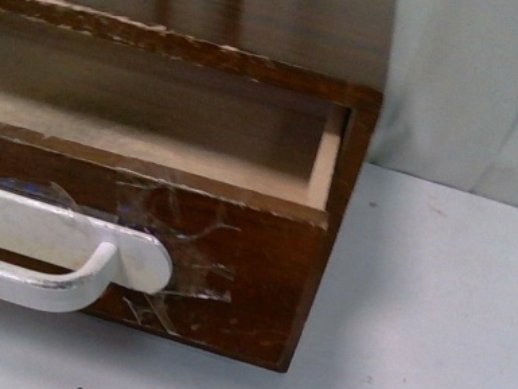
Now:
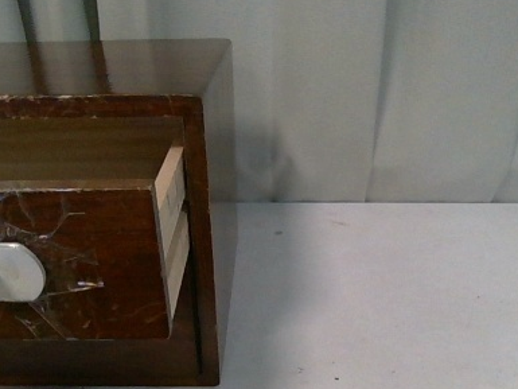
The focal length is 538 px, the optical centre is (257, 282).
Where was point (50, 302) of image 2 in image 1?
[166, 297]
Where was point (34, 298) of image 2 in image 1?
[151, 291]
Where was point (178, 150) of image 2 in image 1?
[333, 140]
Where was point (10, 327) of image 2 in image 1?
[113, 305]
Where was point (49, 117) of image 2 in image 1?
[203, 65]
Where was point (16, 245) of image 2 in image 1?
[152, 239]
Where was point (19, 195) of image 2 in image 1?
[172, 190]
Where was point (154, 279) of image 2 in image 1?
[288, 311]
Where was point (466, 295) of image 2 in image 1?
out of view
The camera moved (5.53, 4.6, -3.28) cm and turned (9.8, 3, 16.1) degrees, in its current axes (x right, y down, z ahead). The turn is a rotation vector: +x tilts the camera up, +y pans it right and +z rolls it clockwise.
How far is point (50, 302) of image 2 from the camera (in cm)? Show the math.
Match in image 1: (166, 297)
Lens distortion: small
With the camera's turn undone = (166, 297) rotated by (-9.8, -3, -16.1) degrees = (156, 420)
Parallax in y = 420 - 302 = 118 px
Pixels from centre = 420 - 282 = 138 px
Depth = (focal length * move down - pixels from centre * move ahead) / parallax = (538 * 4.6 - 138 * (-3.28)) / 118 = (2474.8 - (-452.64)) / 118 = 2927.44 / 118 = 24.8 cm
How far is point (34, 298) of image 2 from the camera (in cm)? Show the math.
Match in image 1: (151, 291)
Lens distortion: small
With the camera's turn undone = (151, 291) rotated by (-9.8, -3, -16.1) degrees = (139, 418)
Parallax in y = 418 - 298 = 120 px
Pixels from centre = 418 - 282 = 136 px
Depth = (focal length * move down - pixels from centre * move ahead) / parallax = (538 * 4.6 - 136 * (-3.28)) / 120 = (2474.8 - (-446.08)) / 120 = 2920.88 / 120 = 24.3 cm
